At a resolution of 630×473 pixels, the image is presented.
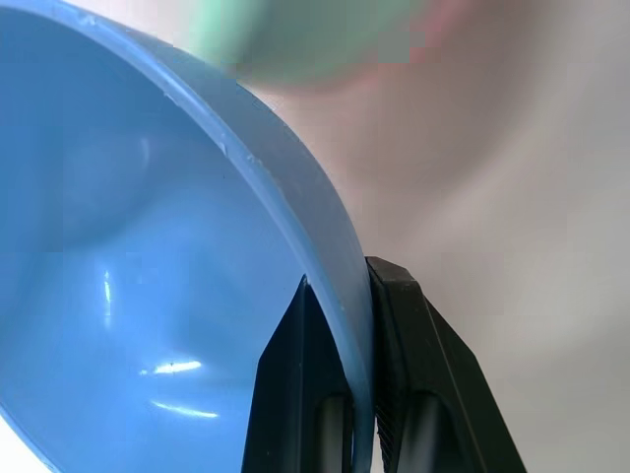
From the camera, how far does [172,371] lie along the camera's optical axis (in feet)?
0.507

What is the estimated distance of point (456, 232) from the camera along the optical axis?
0.171m

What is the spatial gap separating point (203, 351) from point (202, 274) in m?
0.033

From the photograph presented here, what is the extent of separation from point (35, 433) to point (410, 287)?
155 millimetres

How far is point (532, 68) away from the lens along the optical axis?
14.1 cm

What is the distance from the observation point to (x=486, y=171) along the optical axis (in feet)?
0.520

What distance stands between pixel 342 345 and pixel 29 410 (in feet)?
0.482

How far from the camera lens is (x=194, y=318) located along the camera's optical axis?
150 millimetres

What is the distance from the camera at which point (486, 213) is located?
16.2 cm

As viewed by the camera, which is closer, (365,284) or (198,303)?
(365,284)

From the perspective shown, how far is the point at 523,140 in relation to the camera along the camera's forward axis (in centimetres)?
14.8

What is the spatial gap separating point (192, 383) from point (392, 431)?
114mm

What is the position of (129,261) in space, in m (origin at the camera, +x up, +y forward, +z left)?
(-0.009, 0.149, 0.072)

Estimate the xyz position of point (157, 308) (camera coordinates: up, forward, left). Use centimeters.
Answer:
(-2.8, 15.2, 6.2)

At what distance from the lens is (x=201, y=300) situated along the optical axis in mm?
147

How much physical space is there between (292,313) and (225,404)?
10.1cm

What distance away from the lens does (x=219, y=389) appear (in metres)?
0.152

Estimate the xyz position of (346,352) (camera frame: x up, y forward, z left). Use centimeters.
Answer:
(-1.8, 6.1, -0.5)

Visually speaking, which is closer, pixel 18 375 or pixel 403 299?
pixel 403 299
